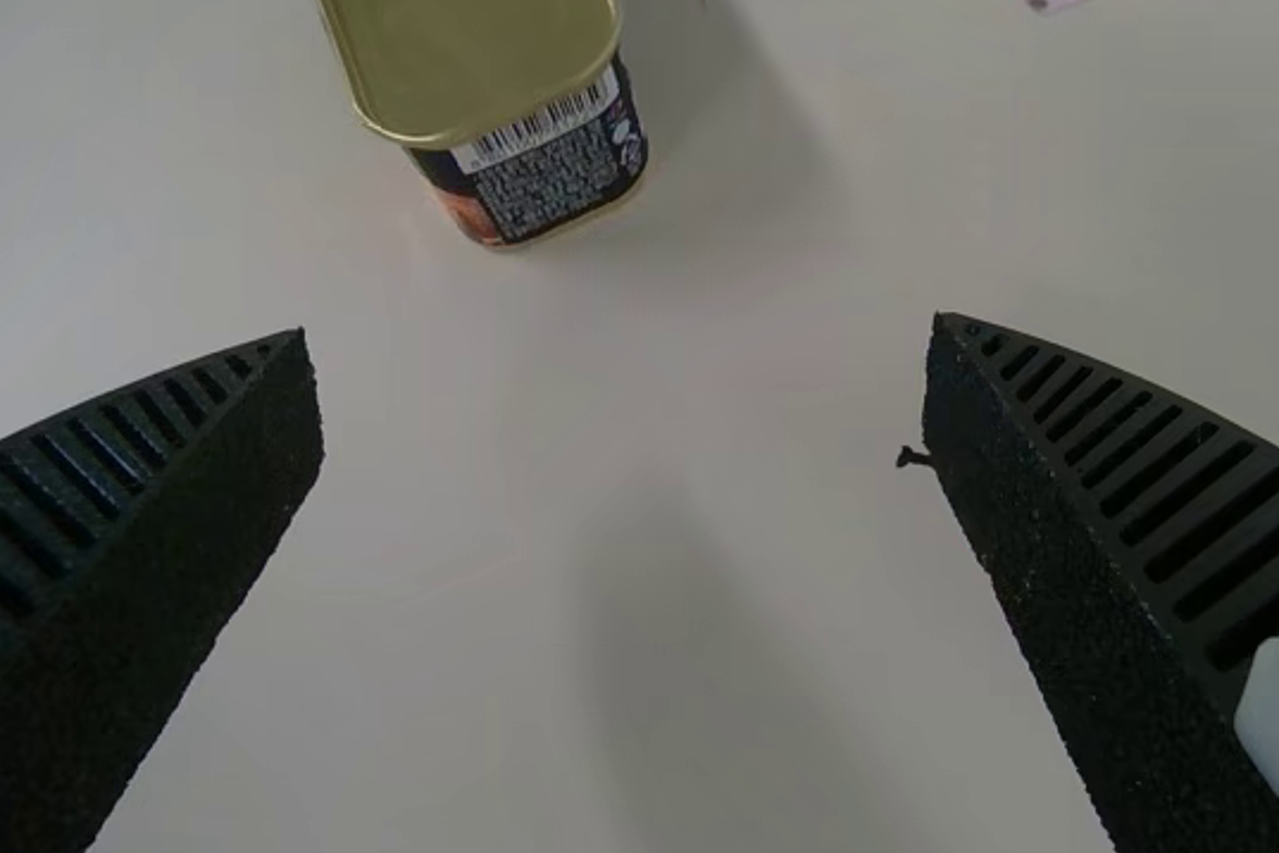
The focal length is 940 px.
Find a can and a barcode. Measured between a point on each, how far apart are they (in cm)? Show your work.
Can: at (472, 13), depth ≈ 19.3 cm
Barcode: at (577, 108), depth ≈ 18.9 cm
Gap across the image ≈ 3.1 cm
Depth gap = 19.3 - 18.9 = 0.4 cm
Total distance = √(gap across the image² + depth gap²) = √(3.1² + 0.4²) = 3.1 cm
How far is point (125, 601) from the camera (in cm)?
8.1
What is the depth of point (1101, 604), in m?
0.079
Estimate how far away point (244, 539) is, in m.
0.104
